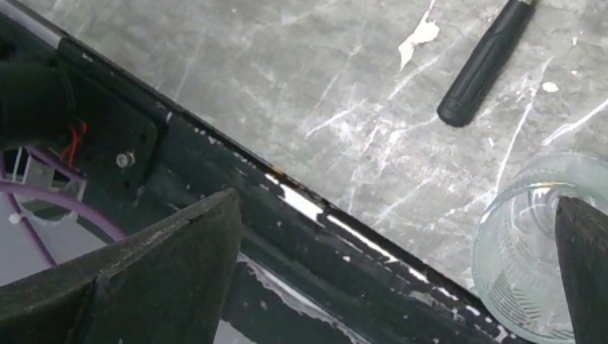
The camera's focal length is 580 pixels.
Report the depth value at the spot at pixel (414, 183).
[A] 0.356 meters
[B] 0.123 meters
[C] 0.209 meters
[A]
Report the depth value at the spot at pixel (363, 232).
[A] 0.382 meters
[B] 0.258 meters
[A]
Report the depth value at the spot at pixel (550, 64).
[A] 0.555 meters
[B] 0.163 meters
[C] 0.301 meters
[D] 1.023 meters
[C]
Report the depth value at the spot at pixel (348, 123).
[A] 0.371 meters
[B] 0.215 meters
[A]
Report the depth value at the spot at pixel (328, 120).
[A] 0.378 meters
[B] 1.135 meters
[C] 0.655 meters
[A]
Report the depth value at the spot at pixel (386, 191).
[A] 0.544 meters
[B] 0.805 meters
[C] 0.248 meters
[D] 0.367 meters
[D]
